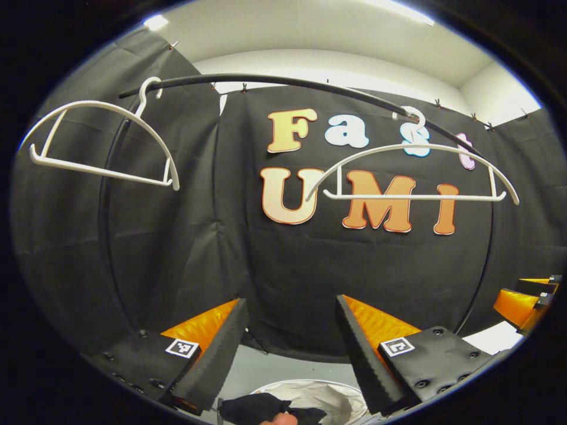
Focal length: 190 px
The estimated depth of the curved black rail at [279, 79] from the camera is 22.3 centimetres.
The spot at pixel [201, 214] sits 90.7 centimetres from the camera.
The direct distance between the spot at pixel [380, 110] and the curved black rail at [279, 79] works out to 89.8 centimetres.
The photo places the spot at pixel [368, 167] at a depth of 79.4 centimetres.
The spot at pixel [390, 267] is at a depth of 75.7 centimetres.
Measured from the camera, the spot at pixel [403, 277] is 72.9 centimetres away.
